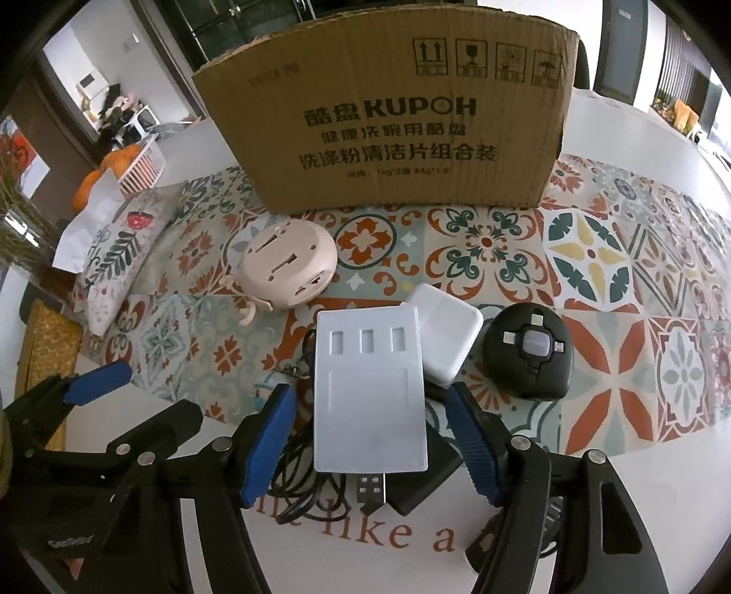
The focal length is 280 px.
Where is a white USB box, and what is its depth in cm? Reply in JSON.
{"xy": [369, 376], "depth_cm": 11.8}
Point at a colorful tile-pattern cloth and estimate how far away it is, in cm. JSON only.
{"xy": [610, 285], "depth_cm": 15.2}
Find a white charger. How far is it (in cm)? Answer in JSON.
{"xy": [450, 324], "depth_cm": 13.9}
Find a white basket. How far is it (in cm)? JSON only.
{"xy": [153, 163], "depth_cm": 35.5}
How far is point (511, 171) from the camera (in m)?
0.16
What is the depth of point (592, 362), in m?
0.14
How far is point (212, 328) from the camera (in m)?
0.20
